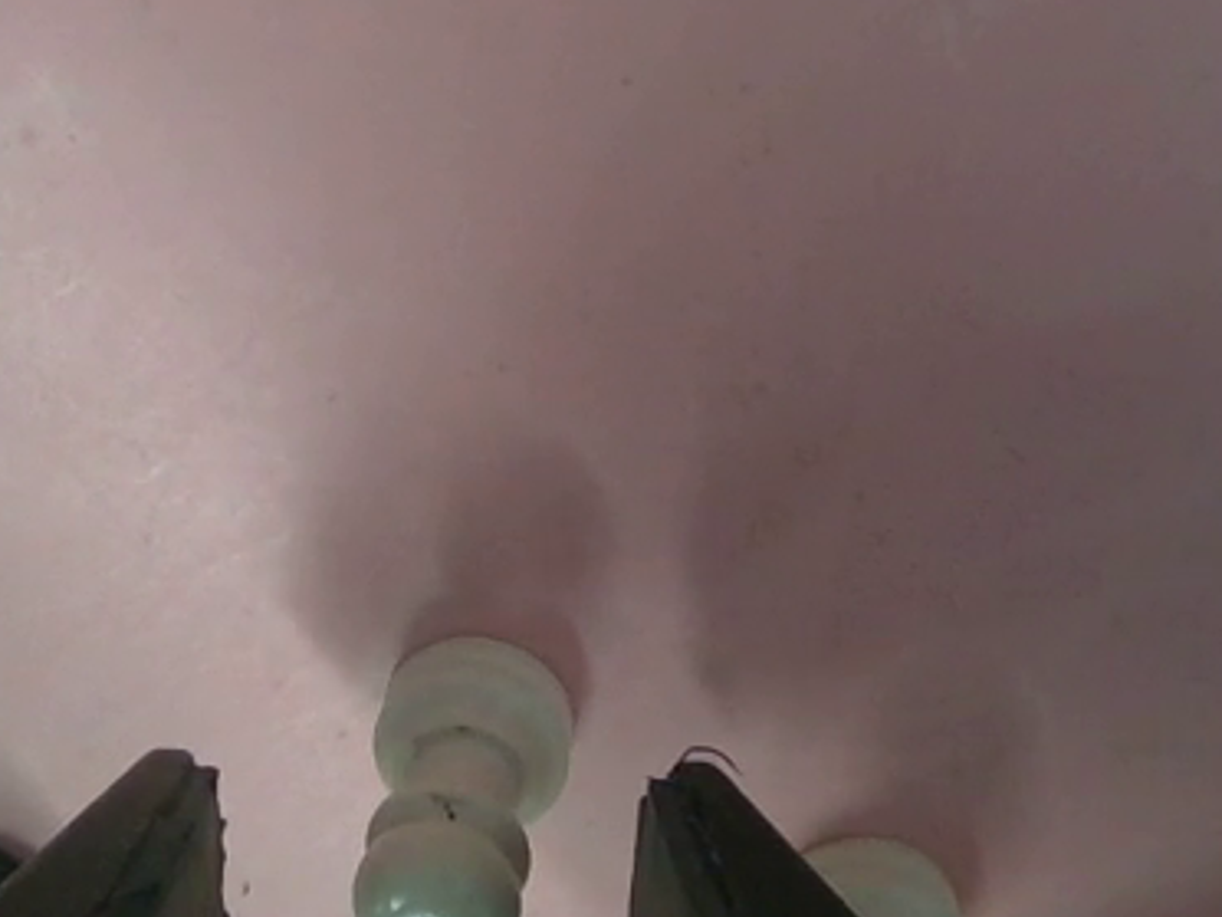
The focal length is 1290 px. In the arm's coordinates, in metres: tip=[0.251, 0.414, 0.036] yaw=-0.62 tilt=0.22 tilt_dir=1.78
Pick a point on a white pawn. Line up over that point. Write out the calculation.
White pawn: at (471, 737)
Spot straight below the gripper: (439, 828)
Offset right in the image ~ 0.001 m
Offset up in the image ~ 0.004 m
Image right, in the arm's axes = (cos(yaw), sin(yaw)) = (cos(-0.62), sin(-0.62)) = (0.814, -0.581)
Image up, in the arm's axes = (-sin(yaw), cos(yaw)) = (0.581, 0.814)
Move = offset right * image right + offset up * image up = 0.001 * (0.814, -0.581) + 0.004 * (0.581, 0.814) = (0.003, 0.003) m
Target = tip + move = (0.251, 0.414) + (0.003, 0.003) = (0.254, 0.417) m
Distance to move = sqrt(0.003**2 + 0.003**2) = 0.004 m
Already lined up (within 0.02 m)? 0.004 < 0.02, so yes
